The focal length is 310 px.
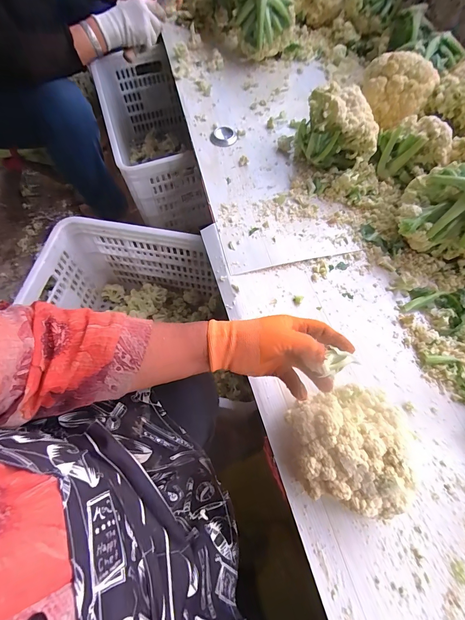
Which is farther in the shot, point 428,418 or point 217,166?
point 217,166

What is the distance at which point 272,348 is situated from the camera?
0.349 m

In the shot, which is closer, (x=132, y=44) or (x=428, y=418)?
(x=428, y=418)

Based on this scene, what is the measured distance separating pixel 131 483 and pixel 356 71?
1087 millimetres

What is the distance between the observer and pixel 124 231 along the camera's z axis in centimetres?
70.2

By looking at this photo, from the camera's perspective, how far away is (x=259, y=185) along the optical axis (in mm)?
669

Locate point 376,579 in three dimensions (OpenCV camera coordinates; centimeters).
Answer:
(18.2, 34.1, 39.0)

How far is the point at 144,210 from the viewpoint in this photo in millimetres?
927

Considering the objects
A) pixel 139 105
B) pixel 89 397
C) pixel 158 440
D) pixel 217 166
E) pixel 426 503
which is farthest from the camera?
pixel 139 105

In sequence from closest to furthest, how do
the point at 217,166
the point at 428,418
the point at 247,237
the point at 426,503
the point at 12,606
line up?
the point at 12,606 → the point at 426,503 → the point at 428,418 → the point at 247,237 → the point at 217,166

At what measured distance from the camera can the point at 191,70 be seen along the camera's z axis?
0.817 metres

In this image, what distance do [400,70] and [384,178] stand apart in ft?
0.679

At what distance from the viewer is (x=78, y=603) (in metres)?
0.189

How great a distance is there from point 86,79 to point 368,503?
4.882 feet

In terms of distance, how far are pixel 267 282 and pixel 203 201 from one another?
0.504 m

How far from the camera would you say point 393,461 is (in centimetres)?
35.9

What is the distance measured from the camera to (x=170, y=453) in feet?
1.259

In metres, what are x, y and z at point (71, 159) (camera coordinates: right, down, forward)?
(-0.414, -0.387, 0.793)

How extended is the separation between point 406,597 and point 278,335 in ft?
1.211

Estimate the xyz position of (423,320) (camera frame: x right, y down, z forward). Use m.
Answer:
(0.339, 0.019, 0.547)

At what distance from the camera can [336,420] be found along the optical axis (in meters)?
0.383

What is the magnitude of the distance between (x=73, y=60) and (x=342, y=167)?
24.52 inches

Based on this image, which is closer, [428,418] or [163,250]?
[428,418]
